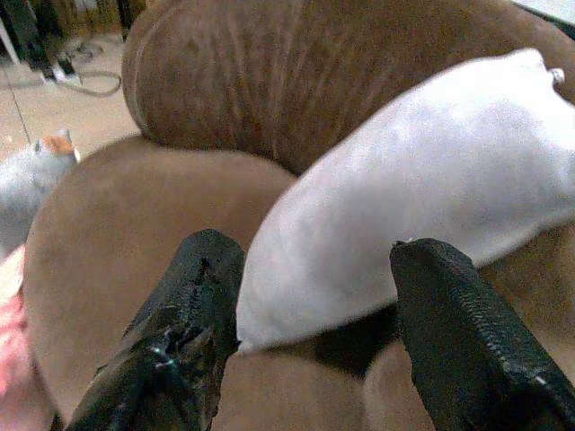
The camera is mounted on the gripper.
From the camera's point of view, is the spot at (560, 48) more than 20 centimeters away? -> yes
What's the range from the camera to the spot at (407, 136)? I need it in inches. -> 11.9 inches
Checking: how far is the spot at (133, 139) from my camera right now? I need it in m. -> 0.766 meters
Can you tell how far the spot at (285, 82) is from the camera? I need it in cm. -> 66.2 centimeters
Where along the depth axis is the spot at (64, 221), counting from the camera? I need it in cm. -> 58.0 centimeters
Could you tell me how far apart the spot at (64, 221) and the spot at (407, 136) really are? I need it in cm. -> 54.1 centimeters
